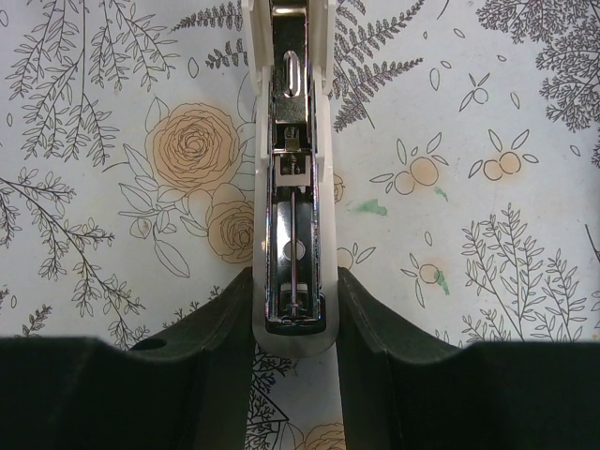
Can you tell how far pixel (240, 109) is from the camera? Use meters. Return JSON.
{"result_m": 0.159}
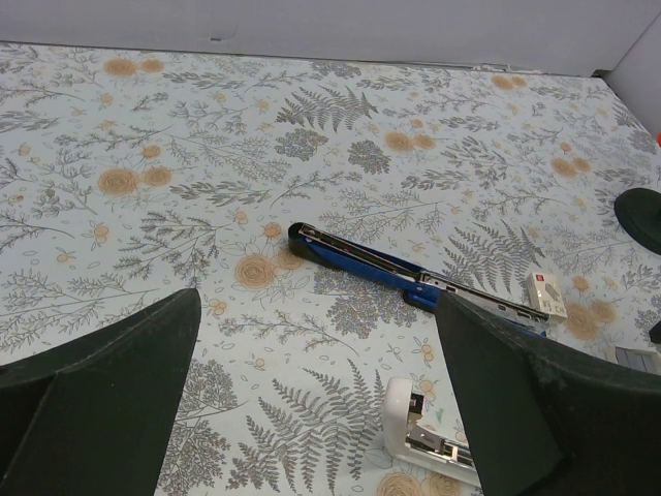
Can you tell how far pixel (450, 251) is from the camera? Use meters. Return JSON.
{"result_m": 0.473}
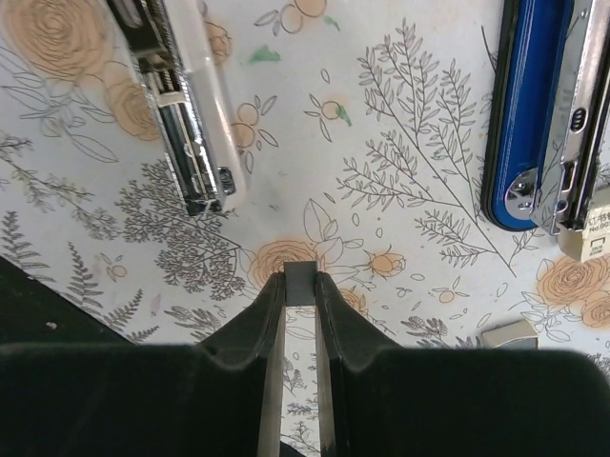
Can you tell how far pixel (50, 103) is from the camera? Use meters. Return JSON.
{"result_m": 0.156}
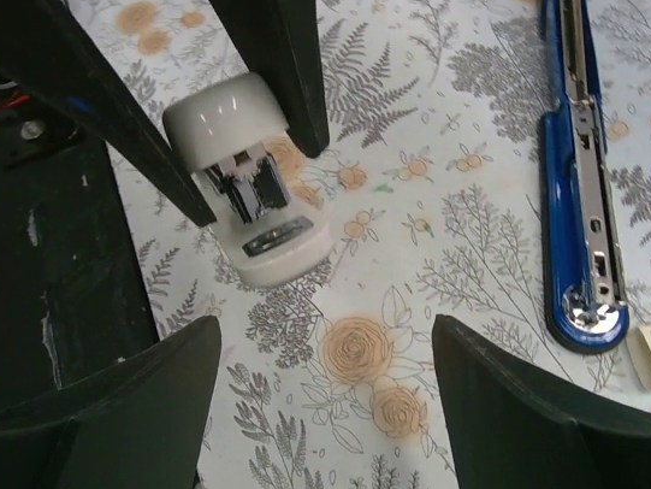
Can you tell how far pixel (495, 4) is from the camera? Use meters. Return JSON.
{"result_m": 0.368}
